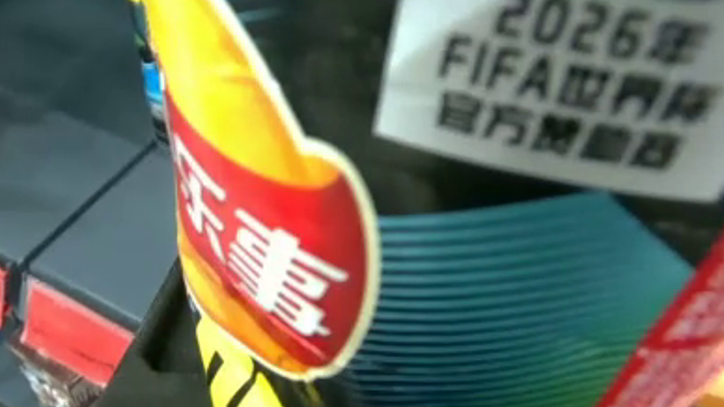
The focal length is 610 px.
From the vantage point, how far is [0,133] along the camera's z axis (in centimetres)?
45.1

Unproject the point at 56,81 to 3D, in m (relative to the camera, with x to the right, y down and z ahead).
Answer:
(-0.262, -0.105, 0.503)

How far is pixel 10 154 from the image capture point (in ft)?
1.43

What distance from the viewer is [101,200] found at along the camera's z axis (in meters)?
0.42

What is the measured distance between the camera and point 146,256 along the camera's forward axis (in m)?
0.39

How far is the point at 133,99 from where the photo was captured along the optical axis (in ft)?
1.63

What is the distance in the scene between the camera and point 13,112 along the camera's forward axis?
18.51 inches

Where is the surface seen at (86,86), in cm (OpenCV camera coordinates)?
(-23.6, -10.0, 50.3)

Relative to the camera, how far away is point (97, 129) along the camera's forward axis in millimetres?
467

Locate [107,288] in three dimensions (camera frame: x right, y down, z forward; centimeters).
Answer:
(-15.8, 5.2, 36.6)

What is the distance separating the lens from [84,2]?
0.59 meters

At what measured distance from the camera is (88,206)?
414 mm
